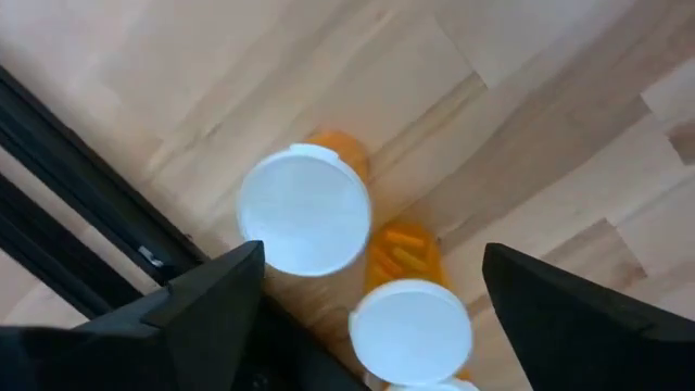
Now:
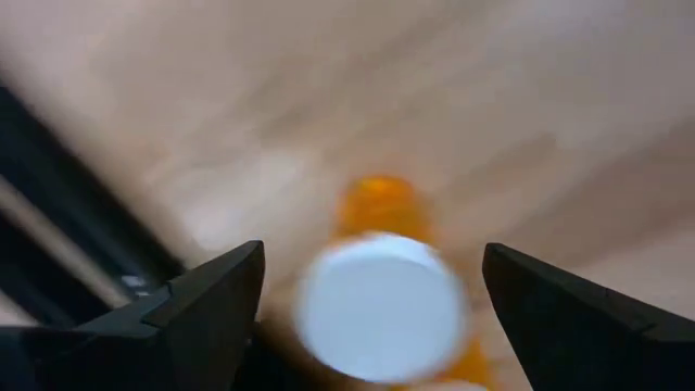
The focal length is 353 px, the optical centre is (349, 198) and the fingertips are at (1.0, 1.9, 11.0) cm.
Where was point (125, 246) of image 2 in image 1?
[138, 223]
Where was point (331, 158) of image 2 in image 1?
[294, 124]
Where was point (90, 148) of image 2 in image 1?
[104, 144]
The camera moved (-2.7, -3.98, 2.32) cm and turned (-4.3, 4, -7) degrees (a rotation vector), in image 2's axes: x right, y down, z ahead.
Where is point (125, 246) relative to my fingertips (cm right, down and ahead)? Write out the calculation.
Same point in image 1: (138, 223)
Lens distortion: small
Without the rotation = (138, 223) rotated by (4.3, -4, 7) degrees = (103, 168)
Disparity in y = 168 - 246 = -78 px
Pixels from centre = 168 - 198 = -30 px
Depth = (focal length * move down - pixels from centre * move ahead) / disparity = (353 * (-3.98) - (-30) * 2.32) / (-78) = (-1404.94 - (-69.6)) / (-78) = -1335.34 / (-78) = 17.1 cm
Right of the camera ≈ -11.0 cm
Down from the camera ≈ 2.3 cm
From the fingertips = (right, down, depth) - fingertips = (-11.0, 2.3, 17.1) - (1.0, 1.9, 11.0) = (-12.0, 0.4, 6.1) cm
Would closing now pinch that exact spot? no
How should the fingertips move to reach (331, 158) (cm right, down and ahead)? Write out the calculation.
Same point in image 1: (294, 124)
Lens distortion: small
Without the rotation = (294, 124) rotated by (4.3, -4, 7) degrees = (279, 87)
Disparity in y = 87 - 158 = -71 px
Pixels from centre = 87 - 198 = -111 px
Depth = (focal length * move down - pixels from centre * move ahead) / disparity = (353 * (-3.98) - (-111) * 2.32) / (-71) = (-1404.94 - (-257.52)) / (-71) = -1147.42 / (-71) = 16.2 cm
Right of the camera = (x - centre x) * depth / focal length = (331 - 349) * 16.2 / 353 = -0.8 cm
Down from the camera = (y - centre y) * depth / focal length = (158 - 198) * 16.2 / 353 = -1.8 cm
From the fingertips = (right, down, depth) - fingertips = (-0.8, -1.8, 16.2) - (1.0, 1.9, 11.0) = (-1.8, -3.7, 5.2) cm
Would closing now pinch that exact spot? no
